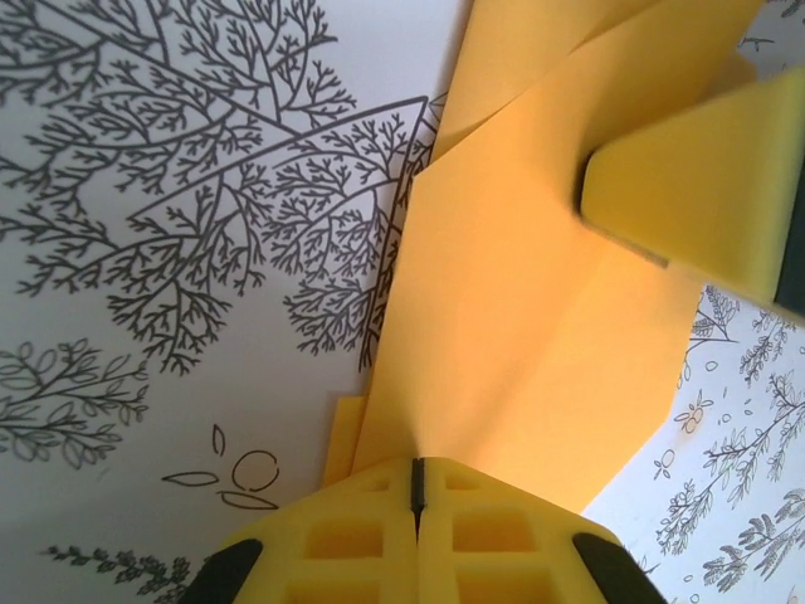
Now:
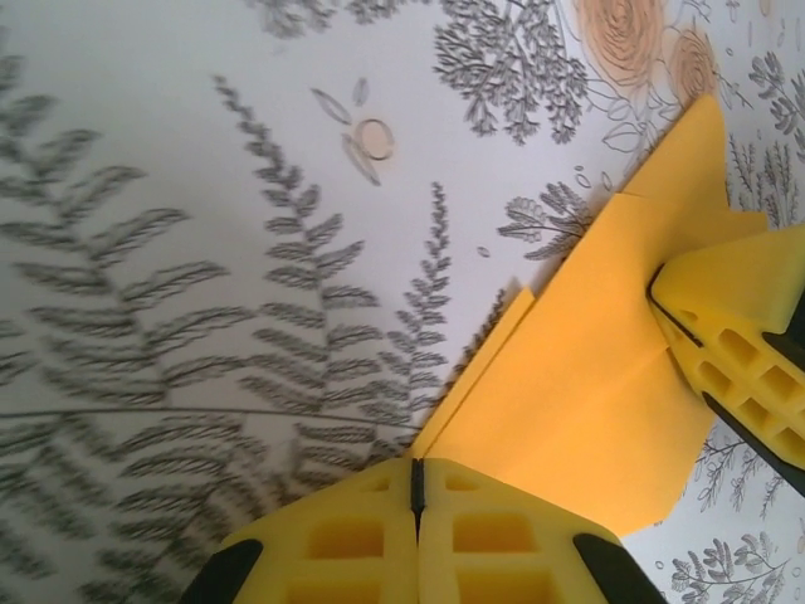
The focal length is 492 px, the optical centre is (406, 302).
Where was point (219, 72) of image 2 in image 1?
[47, 544]
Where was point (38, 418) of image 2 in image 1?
out of view
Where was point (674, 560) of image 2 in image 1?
[705, 564]
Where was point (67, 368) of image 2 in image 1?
out of view
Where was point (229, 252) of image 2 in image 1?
out of view
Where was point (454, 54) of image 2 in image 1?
[319, 312]
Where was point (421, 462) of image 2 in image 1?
on the gripper
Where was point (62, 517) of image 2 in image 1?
out of view
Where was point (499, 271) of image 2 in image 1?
hidden
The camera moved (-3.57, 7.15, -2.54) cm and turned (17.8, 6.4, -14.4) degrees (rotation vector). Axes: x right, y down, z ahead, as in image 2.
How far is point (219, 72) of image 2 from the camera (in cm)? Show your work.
In image 1: (47, 544)
Lens distortion: small
Without the rotation = (47, 544) rotated by (-17.8, -6.4, 14.4) degrees = (-233, 668)
Parallax in y = 668 − 72 = 596 px
Pixels from centre = 668 − 302 = 366 px
Depth = (focal length × move down − pixels from centre × move ahead) ÷ parallax = (492 × 7.15 − 366 × (-2.54)) ÷ 596 = (3517.8 − (-929.64)) ÷ 596 = 4447.44 ÷ 596 = 7.5 cm
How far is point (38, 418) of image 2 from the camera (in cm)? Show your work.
In image 1: out of view, so can't triangulate
Depth ≈ 6.3 cm
